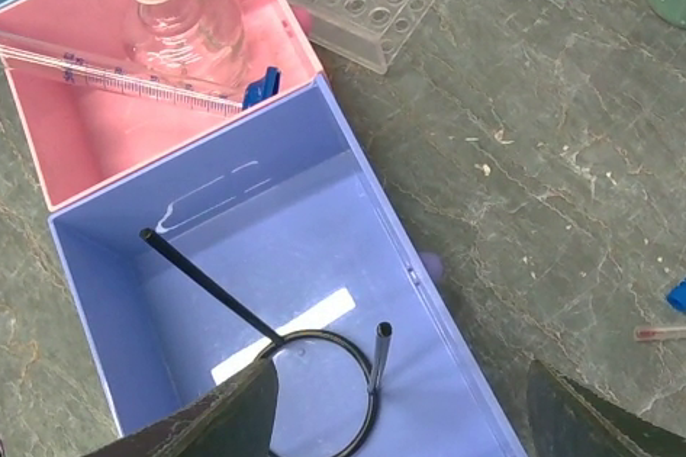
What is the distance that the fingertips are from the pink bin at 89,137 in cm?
Straight-line range from the fingertips to the pink bin at 89,137: 35.4cm.

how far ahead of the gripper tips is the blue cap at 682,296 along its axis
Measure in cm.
Moving straight along its axis, the tool tip reaches the level of the blue cap at 682,296 after 12.3cm.

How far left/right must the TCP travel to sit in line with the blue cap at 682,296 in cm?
Measured sideways from the fingers, the position of the blue cap at 682,296 is 15.5cm to the right.

